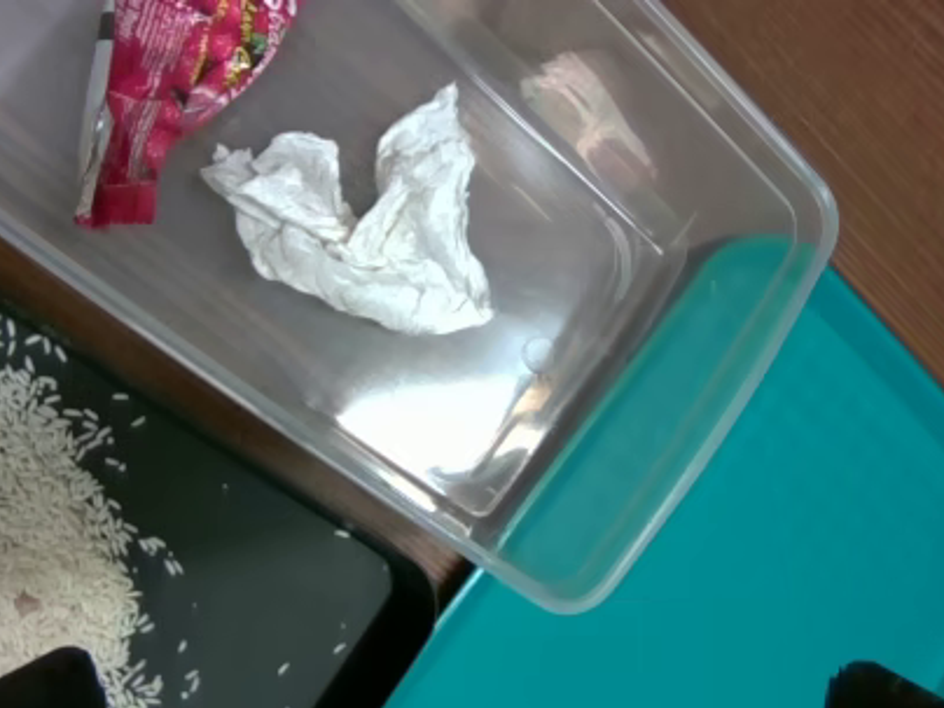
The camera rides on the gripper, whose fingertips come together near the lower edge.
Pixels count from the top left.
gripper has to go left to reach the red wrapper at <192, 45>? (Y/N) Y
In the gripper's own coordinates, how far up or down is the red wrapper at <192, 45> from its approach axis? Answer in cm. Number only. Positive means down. -7.5
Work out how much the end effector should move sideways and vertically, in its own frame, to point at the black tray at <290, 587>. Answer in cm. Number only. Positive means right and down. (-7.7, 13.6)
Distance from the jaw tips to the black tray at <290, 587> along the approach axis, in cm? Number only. 19.3
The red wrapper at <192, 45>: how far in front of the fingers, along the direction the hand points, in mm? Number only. 239
